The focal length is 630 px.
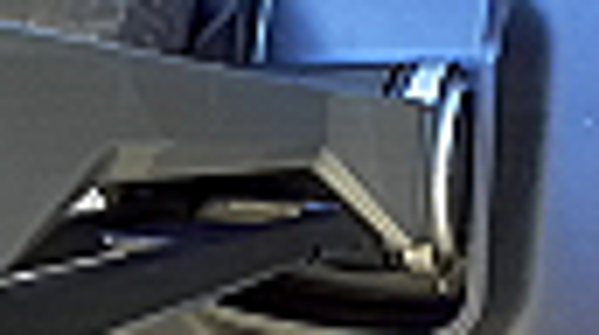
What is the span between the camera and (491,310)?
0.306 m

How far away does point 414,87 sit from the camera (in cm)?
31.9

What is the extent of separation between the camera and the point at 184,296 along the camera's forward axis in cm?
17.1

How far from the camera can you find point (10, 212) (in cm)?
11.4

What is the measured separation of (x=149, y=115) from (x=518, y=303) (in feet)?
0.763

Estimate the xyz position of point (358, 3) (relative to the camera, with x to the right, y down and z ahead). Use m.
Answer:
(0.047, -0.125, 0.492)

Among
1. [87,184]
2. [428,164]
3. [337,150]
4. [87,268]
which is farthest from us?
[428,164]

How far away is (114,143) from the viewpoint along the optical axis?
11.5 cm

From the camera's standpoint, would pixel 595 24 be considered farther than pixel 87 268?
Yes

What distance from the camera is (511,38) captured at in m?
0.359

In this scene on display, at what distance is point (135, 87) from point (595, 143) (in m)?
0.277

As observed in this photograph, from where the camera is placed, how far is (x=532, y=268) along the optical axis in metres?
0.298

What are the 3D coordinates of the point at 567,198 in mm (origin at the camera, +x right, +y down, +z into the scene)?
(141, 16, 317)

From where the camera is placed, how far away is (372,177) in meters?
0.267

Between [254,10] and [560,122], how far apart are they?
0.874 ft

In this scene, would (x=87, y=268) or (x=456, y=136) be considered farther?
(x=456, y=136)

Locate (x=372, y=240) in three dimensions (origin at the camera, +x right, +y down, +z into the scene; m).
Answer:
(0.038, 0.038, 0.325)

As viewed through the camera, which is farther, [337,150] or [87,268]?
[337,150]

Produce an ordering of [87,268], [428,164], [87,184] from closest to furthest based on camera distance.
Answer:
[87,184], [87,268], [428,164]

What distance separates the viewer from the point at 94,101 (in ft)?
0.364

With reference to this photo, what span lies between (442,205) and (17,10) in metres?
0.237

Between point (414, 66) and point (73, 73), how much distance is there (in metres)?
0.265
